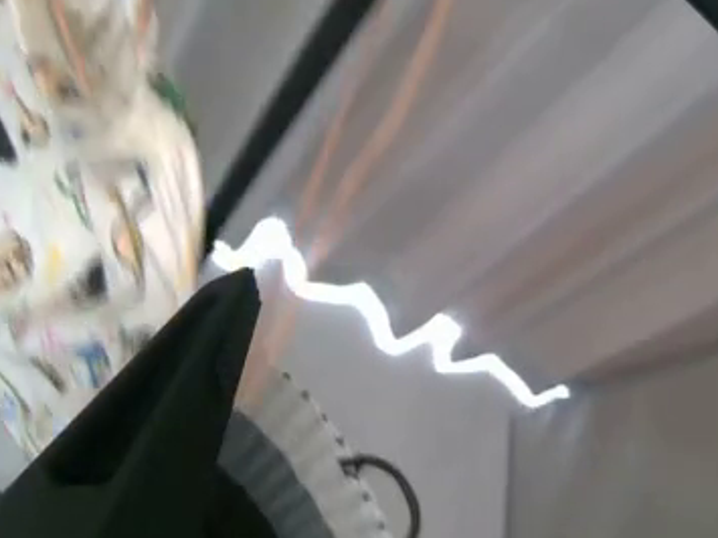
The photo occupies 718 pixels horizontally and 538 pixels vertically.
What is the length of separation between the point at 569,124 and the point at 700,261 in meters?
0.343

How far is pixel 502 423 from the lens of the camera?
4.873ft

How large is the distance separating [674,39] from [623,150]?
6.85 inches

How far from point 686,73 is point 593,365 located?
2.355 ft

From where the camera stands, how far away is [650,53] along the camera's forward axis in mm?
731

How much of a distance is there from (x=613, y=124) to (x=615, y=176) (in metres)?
0.092

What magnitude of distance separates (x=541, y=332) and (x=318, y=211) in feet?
1.613

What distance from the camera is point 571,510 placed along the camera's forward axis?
4.038ft

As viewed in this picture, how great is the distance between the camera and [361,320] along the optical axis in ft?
4.598

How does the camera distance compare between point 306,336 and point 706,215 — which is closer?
point 706,215

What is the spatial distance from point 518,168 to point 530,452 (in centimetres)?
74.8

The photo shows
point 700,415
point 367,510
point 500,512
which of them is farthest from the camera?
point 500,512

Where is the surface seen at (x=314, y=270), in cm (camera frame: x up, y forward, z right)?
(-0.2, 129.4, -8.0)

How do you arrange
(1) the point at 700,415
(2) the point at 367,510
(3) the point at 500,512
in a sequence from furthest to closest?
(3) the point at 500,512 > (1) the point at 700,415 > (2) the point at 367,510

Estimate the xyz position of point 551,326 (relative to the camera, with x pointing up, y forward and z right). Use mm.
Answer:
(-111, 1232, 375)

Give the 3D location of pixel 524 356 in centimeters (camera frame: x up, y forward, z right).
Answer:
(-18.4, 133.8, 35.0)

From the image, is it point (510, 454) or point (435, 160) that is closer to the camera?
point (435, 160)

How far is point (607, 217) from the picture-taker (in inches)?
37.59

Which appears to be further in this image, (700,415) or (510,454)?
(510,454)

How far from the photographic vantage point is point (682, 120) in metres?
0.785

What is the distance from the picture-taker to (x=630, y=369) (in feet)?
4.186

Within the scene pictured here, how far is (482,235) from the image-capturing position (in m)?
1.072

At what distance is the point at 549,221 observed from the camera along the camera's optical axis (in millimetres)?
1000
